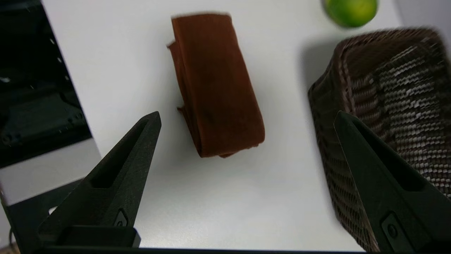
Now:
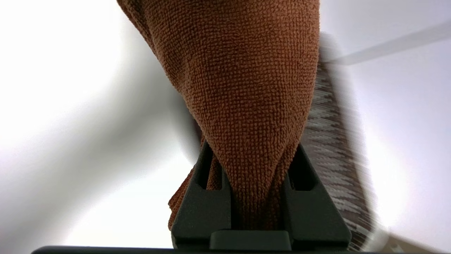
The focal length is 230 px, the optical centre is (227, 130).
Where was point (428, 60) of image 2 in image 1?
out of view
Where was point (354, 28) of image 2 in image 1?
out of view
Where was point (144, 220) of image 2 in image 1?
[263, 172]
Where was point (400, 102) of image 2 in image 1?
out of view
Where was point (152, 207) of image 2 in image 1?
[270, 163]
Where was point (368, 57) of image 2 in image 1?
out of view
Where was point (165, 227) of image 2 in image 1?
[277, 183]
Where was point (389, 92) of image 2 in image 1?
out of view
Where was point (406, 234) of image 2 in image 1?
out of view
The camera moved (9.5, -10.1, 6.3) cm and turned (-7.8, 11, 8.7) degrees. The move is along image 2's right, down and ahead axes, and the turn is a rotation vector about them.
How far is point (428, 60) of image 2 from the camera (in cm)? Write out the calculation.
Match in image 1: out of view, so can't triangulate
Depth ~ 38.8 cm
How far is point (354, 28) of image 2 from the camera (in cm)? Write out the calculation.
Match in image 1: out of view, so can't triangulate
Depth ~ 44.0 cm
